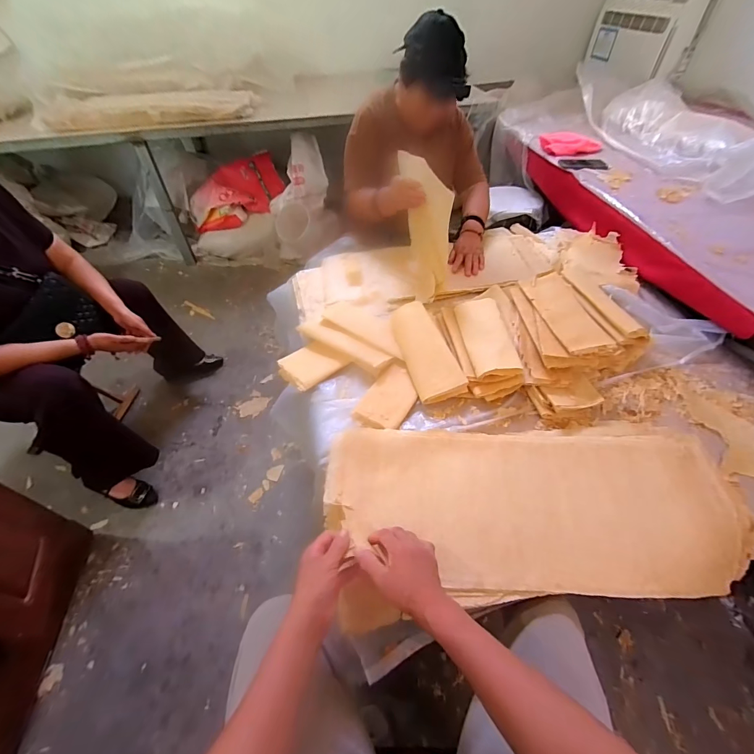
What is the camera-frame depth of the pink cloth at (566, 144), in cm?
150.1
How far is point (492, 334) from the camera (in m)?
0.878
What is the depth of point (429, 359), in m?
0.843
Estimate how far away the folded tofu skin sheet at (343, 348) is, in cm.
90.3
